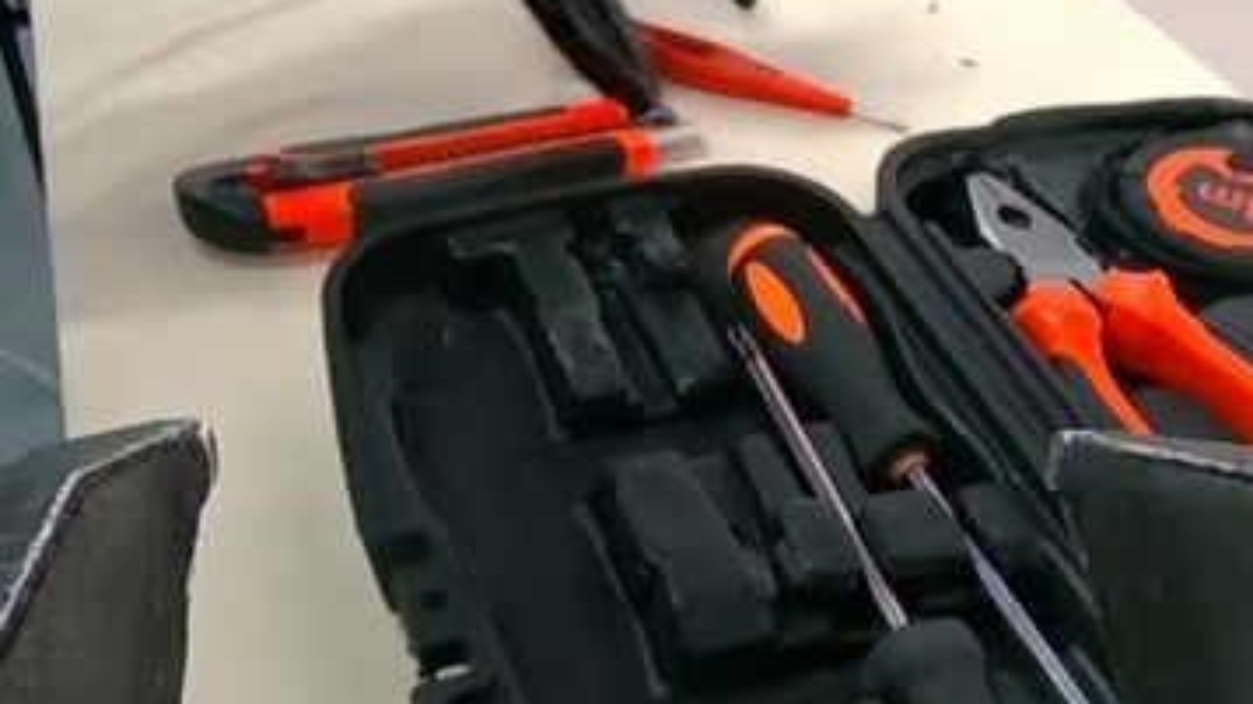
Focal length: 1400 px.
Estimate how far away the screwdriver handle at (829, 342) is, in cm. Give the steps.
Physical size ≈ 2.5 cm
Edges: (784, 380), (862, 315)
Size in the image = sqrt((862 - 784)^2 + (380 - 315)^2) = 102 px
Depth = focal length * physical size / size in the image = 1400 * 2.5 / 102 = 34.3 cm
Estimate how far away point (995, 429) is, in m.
0.301
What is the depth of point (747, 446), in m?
0.305
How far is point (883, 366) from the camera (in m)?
0.321
